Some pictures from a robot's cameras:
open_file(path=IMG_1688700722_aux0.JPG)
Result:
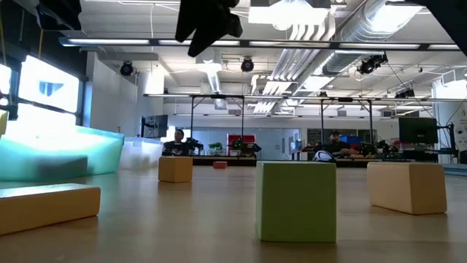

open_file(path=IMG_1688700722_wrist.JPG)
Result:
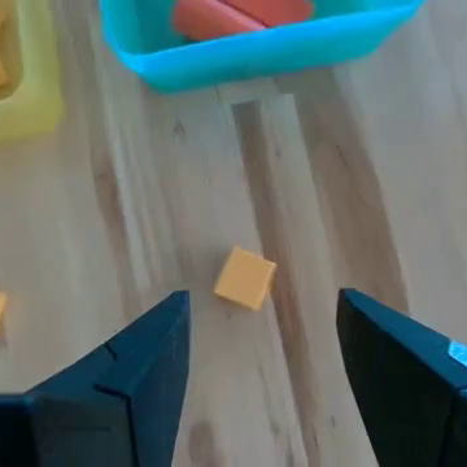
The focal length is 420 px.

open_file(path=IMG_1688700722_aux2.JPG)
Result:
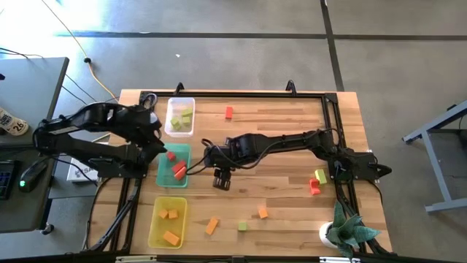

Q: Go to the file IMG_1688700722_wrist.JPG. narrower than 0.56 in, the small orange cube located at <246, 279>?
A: No.
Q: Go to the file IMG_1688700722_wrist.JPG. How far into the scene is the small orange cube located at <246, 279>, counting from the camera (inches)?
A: 10.0
